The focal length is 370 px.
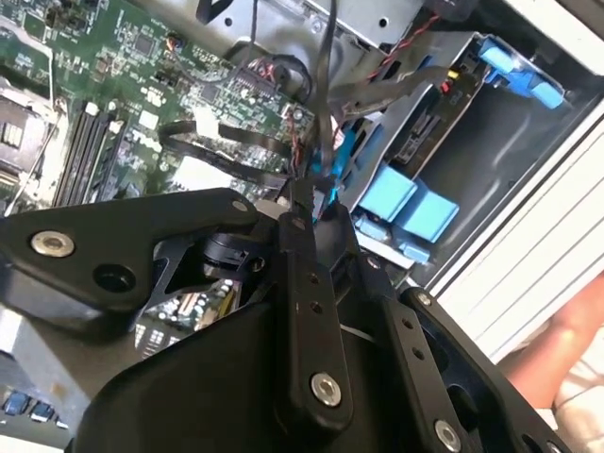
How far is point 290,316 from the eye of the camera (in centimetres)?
7.7

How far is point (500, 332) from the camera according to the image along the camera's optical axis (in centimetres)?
47.3

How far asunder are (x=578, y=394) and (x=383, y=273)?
2.197 ft

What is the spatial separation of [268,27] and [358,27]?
4.16 inches

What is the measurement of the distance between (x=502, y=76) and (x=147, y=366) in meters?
0.221

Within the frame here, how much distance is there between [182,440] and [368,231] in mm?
169

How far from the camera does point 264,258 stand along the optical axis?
0.110 metres

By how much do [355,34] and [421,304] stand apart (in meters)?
0.173

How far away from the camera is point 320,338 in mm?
75

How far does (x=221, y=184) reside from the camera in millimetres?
332

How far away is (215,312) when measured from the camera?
1.324 ft

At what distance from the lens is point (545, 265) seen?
1.396 ft

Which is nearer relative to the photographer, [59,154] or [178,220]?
[178,220]

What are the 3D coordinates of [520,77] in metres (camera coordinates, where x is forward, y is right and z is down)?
(0.189, 0.112, -0.076)

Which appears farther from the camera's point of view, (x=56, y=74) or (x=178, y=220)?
(x=56, y=74)

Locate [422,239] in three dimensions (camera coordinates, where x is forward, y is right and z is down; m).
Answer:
(0.221, 0.072, 0.008)

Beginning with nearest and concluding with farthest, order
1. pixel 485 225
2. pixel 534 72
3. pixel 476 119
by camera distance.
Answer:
pixel 534 72, pixel 485 225, pixel 476 119

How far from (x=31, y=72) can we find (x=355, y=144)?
0.853 feet

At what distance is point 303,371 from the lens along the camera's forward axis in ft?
0.214

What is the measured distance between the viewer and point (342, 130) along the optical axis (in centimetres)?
25.9

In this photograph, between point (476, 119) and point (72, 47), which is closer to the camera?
point (476, 119)

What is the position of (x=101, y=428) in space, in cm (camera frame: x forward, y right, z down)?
(5.0, -2.7, 2.8)

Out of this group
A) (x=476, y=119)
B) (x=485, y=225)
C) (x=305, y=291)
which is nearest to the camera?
(x=305, y=291)
